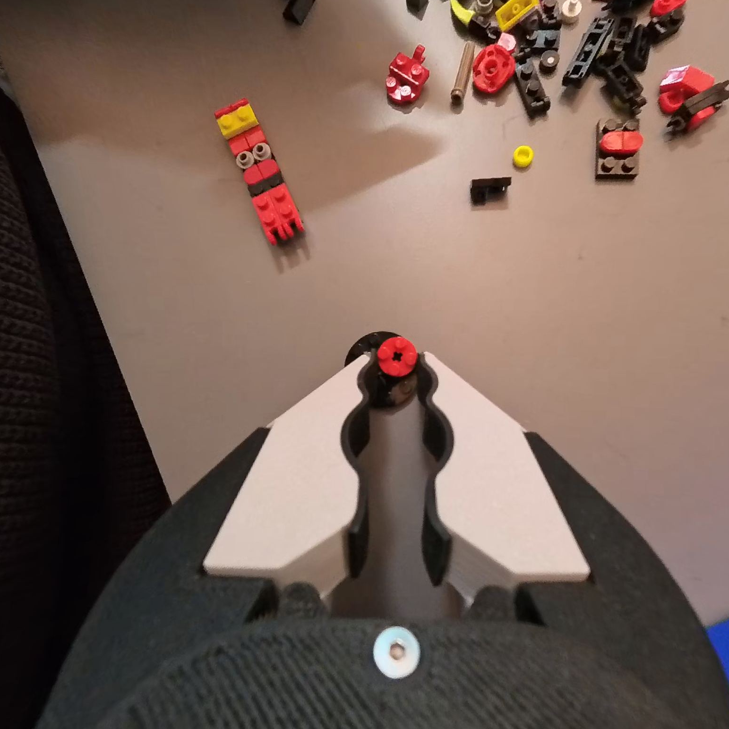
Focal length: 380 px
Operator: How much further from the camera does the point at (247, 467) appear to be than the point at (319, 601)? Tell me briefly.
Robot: by 2.7 cm
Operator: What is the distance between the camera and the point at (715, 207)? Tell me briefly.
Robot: Roughly 14.8 cm.
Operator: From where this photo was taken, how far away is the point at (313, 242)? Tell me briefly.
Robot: Approximately 17.7 cm.
